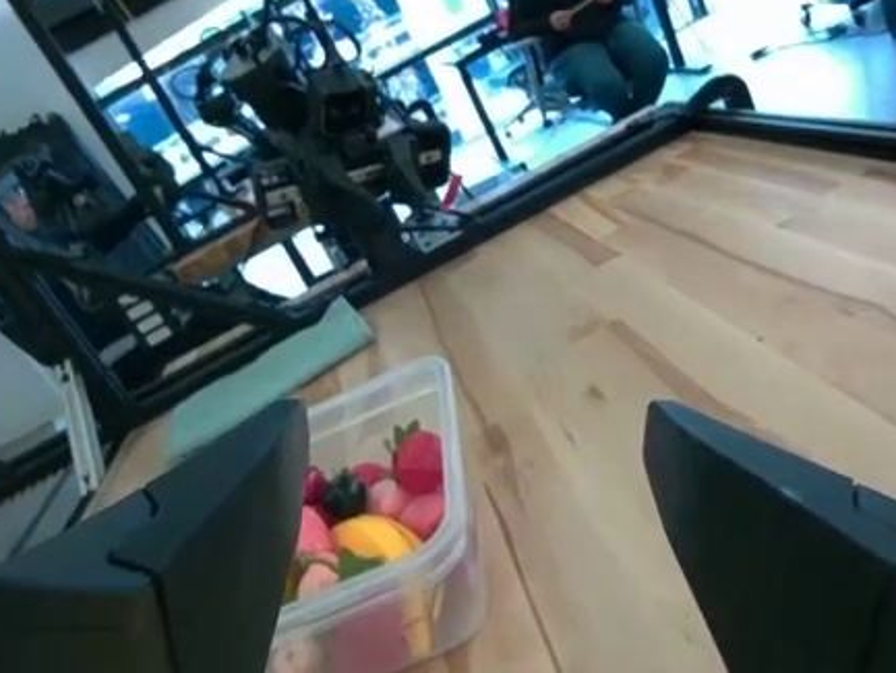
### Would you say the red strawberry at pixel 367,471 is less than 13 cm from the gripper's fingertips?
No.

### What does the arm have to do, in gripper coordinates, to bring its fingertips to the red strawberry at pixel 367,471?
4.9 cm left, then 17.1 cm down, then 24.8 cm forward.

